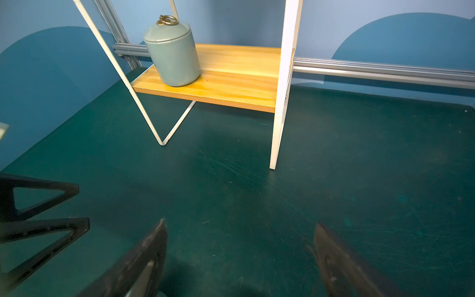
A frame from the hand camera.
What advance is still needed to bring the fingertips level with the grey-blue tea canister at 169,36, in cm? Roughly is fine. 23 cm
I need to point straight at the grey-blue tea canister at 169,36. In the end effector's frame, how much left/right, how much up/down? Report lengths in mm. left 108 mm, up 109 mm
